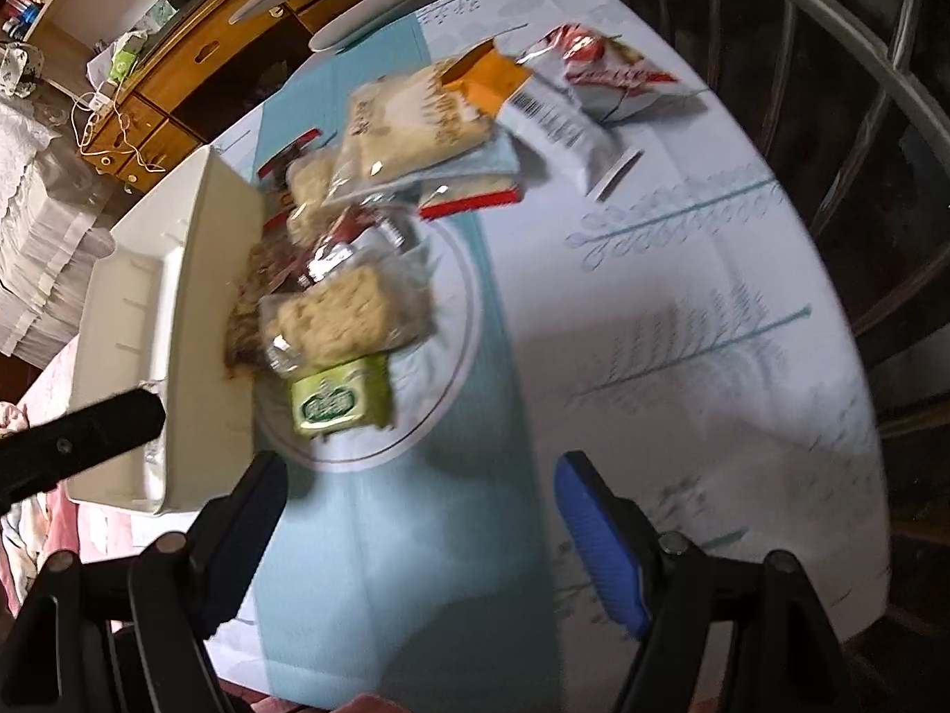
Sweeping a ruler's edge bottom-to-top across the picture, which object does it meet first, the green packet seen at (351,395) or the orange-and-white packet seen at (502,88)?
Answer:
The green packet
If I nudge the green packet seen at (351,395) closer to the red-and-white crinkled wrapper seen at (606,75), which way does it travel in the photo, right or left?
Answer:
Right
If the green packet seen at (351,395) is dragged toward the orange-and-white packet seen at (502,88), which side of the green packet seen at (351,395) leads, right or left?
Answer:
Right
